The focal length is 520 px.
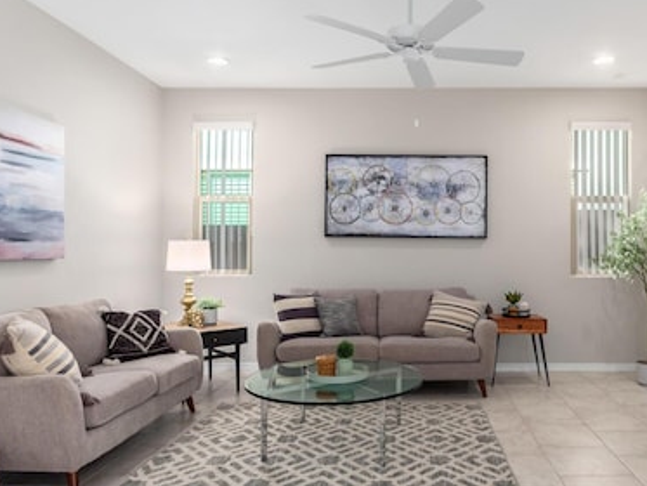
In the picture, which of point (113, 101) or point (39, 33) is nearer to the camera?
point (39, 33)

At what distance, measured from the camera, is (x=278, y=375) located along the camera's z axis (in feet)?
11.6

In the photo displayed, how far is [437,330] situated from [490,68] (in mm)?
2492

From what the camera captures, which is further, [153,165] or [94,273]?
[153,165]

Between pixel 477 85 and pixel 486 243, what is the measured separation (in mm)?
1650

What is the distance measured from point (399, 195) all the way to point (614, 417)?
290 cm

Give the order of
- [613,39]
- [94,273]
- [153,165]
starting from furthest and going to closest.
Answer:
[153,165] → [94,273] → [613,39]

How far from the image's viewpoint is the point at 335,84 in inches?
214

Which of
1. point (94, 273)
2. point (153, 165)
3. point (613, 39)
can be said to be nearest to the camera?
point (613, 39)

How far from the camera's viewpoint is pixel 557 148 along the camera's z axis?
5183 millimetres

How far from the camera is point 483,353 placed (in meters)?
4.35

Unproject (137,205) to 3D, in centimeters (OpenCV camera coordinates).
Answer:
(-175, -36, 546)

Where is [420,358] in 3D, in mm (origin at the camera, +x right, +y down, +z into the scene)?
(853, 998, 4407)

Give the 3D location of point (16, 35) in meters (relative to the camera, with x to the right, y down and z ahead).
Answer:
(-2.01, -1.39, 3.91)

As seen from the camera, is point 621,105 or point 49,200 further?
point 621,105

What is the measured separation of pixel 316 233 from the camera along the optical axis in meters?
5.62

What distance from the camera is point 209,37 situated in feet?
14.5

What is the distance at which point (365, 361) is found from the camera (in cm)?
393

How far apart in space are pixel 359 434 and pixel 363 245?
7.57 ft

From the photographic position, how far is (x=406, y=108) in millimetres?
5477

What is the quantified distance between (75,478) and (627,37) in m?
4.75

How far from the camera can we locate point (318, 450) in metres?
3.38

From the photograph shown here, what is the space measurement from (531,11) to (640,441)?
3.08 m
